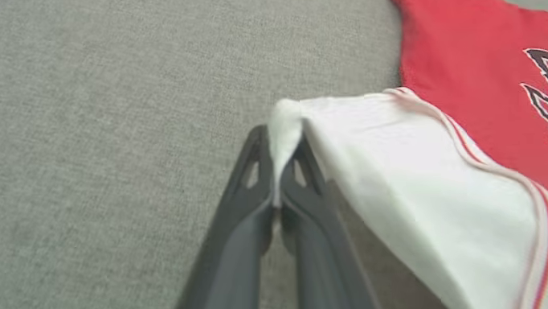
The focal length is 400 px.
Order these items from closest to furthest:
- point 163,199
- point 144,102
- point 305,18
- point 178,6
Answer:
1. point 163,199
2. point 144,102
3. point 178,6
4. point 305,18

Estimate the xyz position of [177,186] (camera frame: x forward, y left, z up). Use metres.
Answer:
(0.174, 0.042, -0.014)

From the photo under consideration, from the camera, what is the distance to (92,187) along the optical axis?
165mm

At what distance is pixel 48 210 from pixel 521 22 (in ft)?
1.27

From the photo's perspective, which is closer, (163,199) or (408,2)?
(163,199)

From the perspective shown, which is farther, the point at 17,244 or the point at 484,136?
the point at 484,136

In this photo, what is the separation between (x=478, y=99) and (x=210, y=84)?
6.67 inches

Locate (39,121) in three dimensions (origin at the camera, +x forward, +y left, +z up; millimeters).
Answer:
(177, 109, 15)

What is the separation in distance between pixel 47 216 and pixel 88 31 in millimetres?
120

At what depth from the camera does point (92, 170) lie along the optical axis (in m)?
0.17

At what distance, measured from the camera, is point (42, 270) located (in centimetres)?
14.3

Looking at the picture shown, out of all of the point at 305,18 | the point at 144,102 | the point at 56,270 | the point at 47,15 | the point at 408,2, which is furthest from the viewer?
the point at 408,2

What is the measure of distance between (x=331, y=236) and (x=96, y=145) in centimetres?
13.9

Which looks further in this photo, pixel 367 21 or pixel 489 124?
pixel 367 21

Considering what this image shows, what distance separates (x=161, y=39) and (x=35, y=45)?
0.07 meters

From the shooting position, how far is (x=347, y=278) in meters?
0.07

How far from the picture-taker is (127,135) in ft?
0.60

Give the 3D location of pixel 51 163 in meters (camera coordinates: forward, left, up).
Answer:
(0.166, 0.096, -0.004)

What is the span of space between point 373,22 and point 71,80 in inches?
8.81

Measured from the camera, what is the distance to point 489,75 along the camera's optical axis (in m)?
0.27

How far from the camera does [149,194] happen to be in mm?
169

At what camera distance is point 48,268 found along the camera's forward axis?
0.472 feet

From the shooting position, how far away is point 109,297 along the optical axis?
0.472ft
